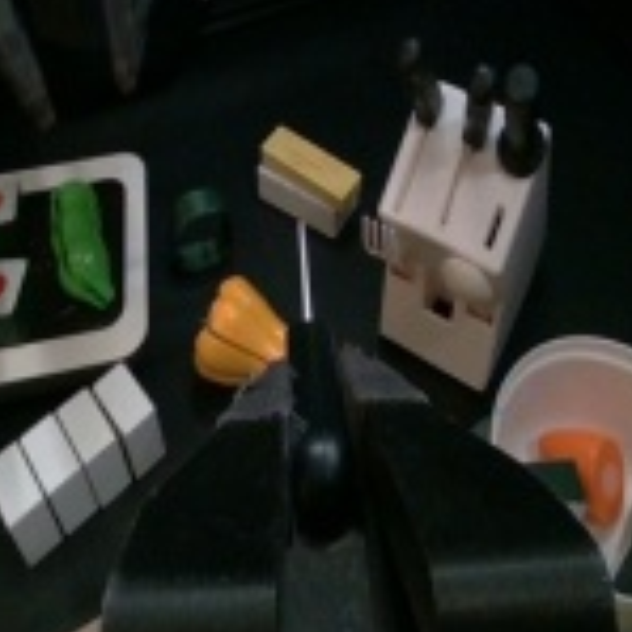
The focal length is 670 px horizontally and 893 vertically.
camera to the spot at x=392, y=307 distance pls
about 41.9 cm
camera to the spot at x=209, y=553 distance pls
about 7.7 cm
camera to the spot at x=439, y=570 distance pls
about 7.9 cm
